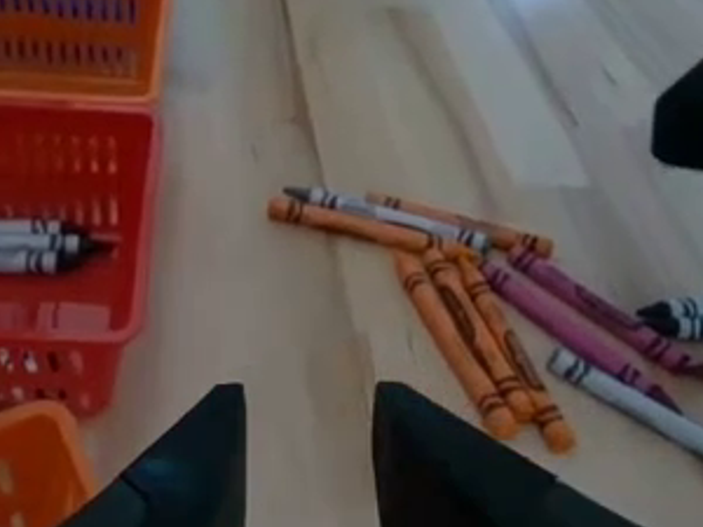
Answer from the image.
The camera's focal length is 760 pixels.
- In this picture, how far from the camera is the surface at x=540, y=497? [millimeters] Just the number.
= 74
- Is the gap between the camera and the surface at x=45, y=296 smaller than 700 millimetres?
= Yes.
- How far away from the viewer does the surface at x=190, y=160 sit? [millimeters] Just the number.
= 354
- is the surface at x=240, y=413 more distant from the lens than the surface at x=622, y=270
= No.
